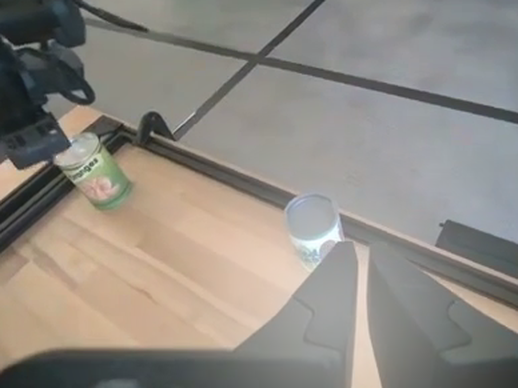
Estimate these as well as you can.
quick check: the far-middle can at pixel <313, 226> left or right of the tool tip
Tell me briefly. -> left
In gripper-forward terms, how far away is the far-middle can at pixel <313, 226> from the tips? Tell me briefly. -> Around 13.7 inches to go.
